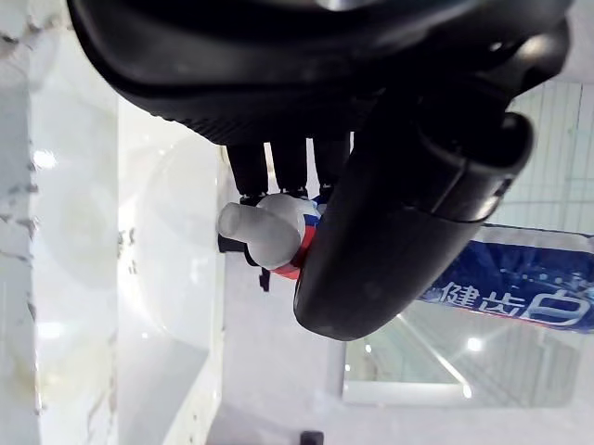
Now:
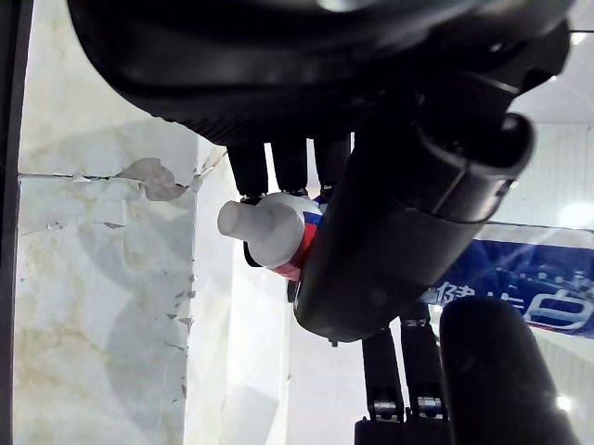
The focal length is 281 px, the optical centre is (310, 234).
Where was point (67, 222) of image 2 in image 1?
out of view
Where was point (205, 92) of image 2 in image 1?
on the gripper
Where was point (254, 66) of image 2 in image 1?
on the gripper
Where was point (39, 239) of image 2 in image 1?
out of view
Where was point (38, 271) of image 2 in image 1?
out of view
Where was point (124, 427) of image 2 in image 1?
out of view
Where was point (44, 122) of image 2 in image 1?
out of view
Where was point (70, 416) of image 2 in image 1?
out of view
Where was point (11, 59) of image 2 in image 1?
out of view
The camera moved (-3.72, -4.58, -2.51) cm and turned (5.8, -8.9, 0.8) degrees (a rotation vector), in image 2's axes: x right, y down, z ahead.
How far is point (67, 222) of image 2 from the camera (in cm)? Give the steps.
Match in image 1: out of view, so can't triangulate
Estimated depth ≈ 21.1 cm
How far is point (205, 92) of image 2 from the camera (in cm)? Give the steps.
Match in image 1: it moves with the camera, so can't triangulate
Estimated depth ≈ 5.0 cm
